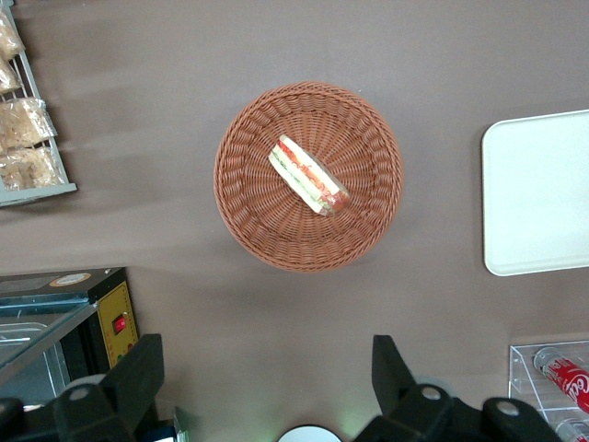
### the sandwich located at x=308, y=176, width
2 inches.

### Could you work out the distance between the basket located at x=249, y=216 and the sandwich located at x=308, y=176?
6 inches.

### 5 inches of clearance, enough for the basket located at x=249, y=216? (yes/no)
No.

